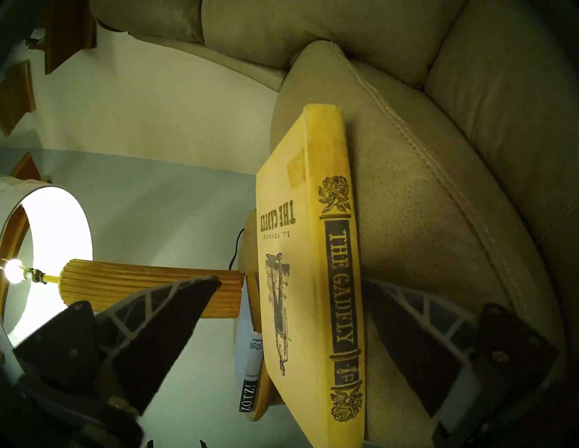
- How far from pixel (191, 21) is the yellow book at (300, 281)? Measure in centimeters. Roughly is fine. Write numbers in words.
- Forty-five centimetres
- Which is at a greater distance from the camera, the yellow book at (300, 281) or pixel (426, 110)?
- Pixel (426, 110)
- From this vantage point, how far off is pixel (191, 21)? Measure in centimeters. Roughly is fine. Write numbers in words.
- Thirty-one centimetres
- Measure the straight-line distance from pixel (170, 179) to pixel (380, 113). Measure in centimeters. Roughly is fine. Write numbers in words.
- One hundred twenty-two centimetres
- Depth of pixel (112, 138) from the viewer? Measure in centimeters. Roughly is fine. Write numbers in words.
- One hundred two centimetres
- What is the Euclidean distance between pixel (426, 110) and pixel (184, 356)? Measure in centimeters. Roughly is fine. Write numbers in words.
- Ninety-four centimetres
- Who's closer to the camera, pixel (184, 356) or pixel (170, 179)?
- Pixel (184, 356)
